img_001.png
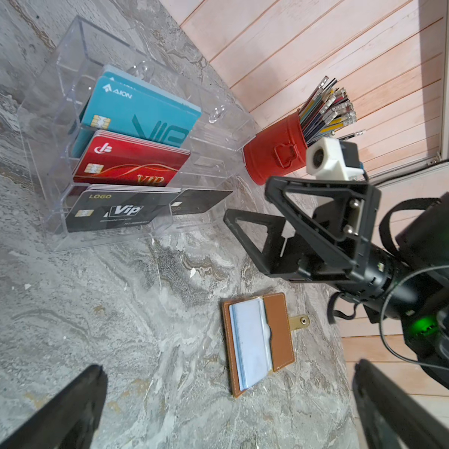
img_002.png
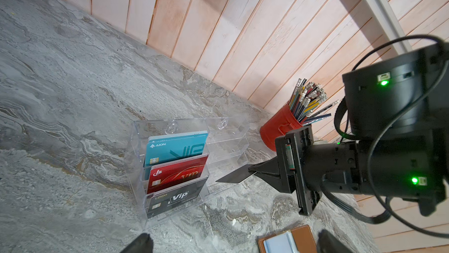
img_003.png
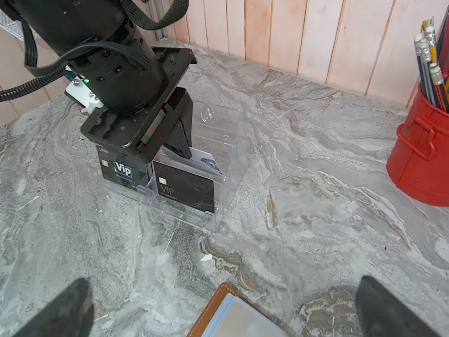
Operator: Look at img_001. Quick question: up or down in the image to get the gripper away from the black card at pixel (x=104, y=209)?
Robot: Down.
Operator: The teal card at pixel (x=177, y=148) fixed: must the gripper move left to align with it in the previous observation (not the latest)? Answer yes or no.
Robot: Yes.
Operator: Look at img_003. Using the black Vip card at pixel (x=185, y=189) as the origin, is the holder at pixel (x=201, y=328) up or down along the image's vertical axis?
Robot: Down.
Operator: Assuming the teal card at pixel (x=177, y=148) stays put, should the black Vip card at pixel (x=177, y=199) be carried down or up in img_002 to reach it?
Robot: Up.
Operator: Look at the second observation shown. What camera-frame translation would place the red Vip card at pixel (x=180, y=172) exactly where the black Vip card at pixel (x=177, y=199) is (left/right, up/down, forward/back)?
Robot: Left: 0.9 centimetres, down: 4.0 centimetres, forward: 1.5 centimetres.
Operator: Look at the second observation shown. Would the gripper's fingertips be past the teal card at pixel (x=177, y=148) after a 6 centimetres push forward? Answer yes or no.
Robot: No.
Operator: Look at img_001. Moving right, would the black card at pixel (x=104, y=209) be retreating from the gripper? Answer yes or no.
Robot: No.
